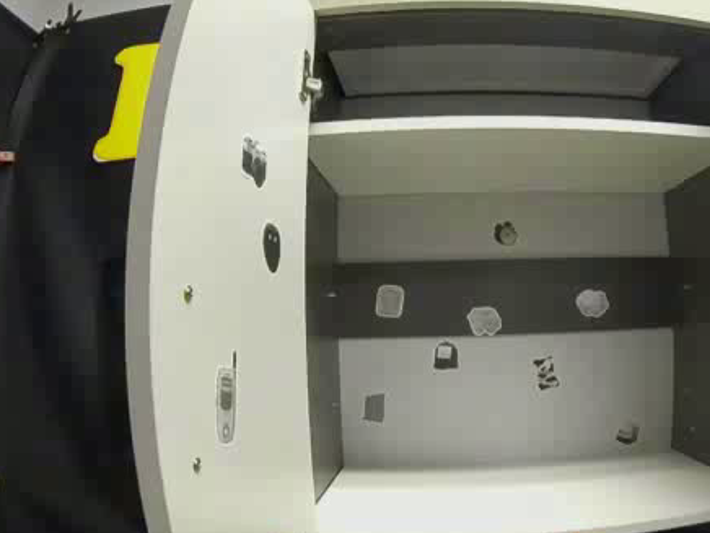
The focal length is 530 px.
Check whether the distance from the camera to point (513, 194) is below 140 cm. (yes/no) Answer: yes
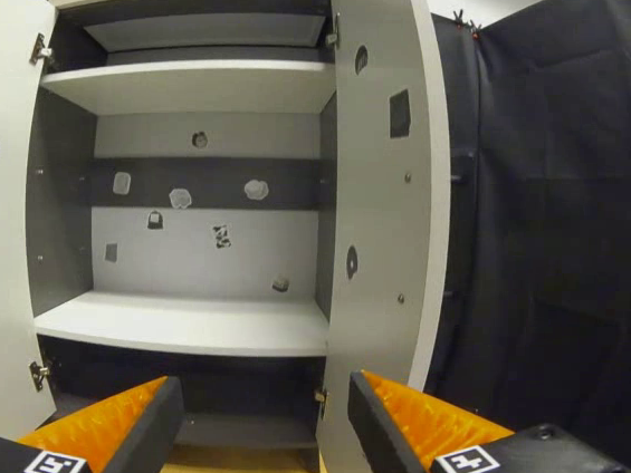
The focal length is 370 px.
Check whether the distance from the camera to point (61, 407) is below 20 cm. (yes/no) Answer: no
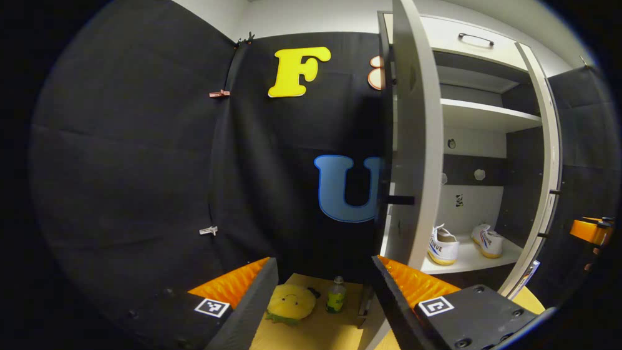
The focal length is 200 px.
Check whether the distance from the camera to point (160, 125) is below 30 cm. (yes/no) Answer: no
